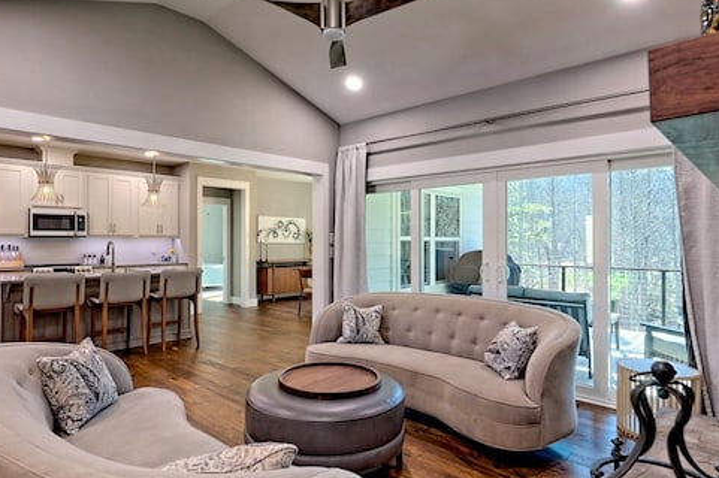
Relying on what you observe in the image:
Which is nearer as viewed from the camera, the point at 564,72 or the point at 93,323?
the point at 564,72

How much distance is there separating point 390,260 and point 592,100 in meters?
2.79

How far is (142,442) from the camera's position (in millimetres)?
1908

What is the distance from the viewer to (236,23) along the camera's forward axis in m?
4.51

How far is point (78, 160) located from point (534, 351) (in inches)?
292

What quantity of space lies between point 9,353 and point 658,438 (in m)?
2.92

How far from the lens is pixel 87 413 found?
2117 mm

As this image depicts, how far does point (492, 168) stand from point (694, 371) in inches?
91.9

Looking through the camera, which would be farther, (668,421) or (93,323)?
(93,323)

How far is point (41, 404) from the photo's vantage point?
74.7 inches

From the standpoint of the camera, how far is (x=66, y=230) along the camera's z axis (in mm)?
6855

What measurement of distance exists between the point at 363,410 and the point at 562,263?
261cm

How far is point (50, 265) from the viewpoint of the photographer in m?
6.95

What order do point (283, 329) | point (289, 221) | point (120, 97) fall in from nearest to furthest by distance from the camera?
1. point (120, 97)
2. point (283, 329)
3. point (289, 221)

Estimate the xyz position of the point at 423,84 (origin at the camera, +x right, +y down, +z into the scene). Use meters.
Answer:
(0.66, -1.62, 4.78)

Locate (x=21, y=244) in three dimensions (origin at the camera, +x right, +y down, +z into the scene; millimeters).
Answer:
(-5137, 79, 6702)

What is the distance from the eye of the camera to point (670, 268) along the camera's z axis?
12.0 feet

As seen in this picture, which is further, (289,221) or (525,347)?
(289,221)

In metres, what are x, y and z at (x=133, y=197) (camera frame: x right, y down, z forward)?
(-3.87, -0.70, 7.63)

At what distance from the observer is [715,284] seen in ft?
10.7

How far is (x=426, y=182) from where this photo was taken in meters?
5.22

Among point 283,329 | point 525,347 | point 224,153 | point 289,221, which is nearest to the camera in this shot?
point 525,347

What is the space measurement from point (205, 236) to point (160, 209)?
3779 millimetres
